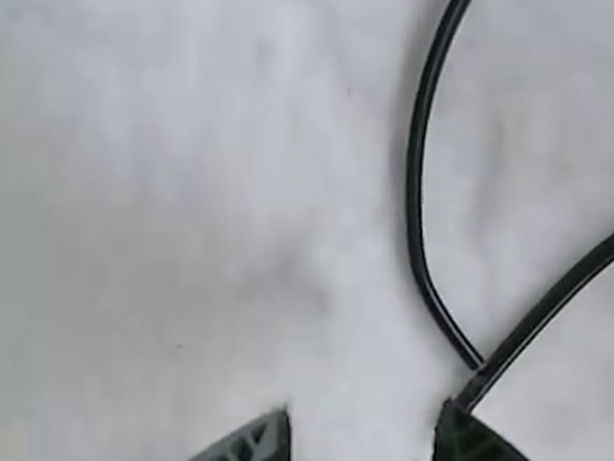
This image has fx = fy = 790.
From where this photo was taken, how far away is the surface at x=435, y=285? (Unit: cm) Tell me briefly.
Answer: It's roughly 15.7 cm from the lens.
I want to know how far the surface at x=460, y=153 is from the camera. (Unit: cm) Tell me briefly.
Answer: I'd say 15.6 cm.
How far into the scene is the surface at x=2, y=366, counting from the camera? (Unit: cm) Tell me briefly.
Answer: About 17.0 cm.
How far is the surface at x=190, y=319 from where the picture was taken? (Unit: cm) Tell me briefly.
Answer: The surface at x=190, y=319 sits about 16.4 cm away.
Can you tell how far the surface at x=435, y=204 is from the camera? (Unit: cm) Tell me briefly.
Answer: Approximately 15.7 cm.
